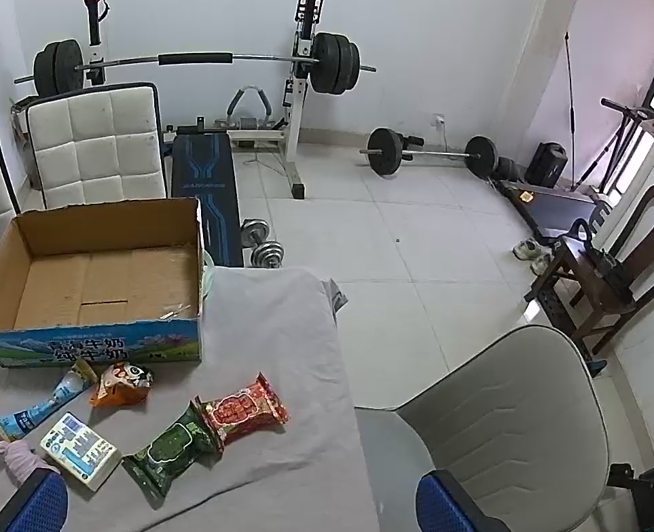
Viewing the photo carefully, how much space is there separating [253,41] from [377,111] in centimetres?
86.1

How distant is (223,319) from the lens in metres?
0.643

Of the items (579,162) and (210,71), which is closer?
(210,71)

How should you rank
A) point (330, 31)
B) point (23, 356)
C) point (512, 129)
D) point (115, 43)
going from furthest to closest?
point (512, 129)
point (330, 31)
point (115, 43)
point (23, 356)

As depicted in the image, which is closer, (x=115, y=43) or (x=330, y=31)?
(x=115, y=43)

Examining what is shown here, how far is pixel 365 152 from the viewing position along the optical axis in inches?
95.43

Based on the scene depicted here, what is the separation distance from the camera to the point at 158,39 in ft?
5.842

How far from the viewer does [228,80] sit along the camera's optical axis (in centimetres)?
202.1

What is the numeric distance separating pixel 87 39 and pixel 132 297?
1810mm

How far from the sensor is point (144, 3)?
1.619 metres

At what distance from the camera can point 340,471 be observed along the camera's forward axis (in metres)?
0.514

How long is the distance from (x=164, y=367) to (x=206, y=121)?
1902mm

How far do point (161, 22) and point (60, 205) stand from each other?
1207 mm

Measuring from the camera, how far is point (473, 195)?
256.2cm

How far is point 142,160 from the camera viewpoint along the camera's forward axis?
3.699ft

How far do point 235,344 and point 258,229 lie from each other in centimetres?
117.1

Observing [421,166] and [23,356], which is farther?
[421,166]

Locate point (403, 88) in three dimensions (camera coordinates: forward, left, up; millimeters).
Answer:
(2348, -492, 1076)

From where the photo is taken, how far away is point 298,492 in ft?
1.576

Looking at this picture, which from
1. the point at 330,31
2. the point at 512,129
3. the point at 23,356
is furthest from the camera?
the point at 512,129

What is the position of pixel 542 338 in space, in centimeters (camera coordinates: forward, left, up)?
(65.8, -38.4, -10.5)

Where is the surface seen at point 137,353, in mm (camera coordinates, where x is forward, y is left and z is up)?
(526, 260, -117)

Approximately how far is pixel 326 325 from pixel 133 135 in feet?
2.700
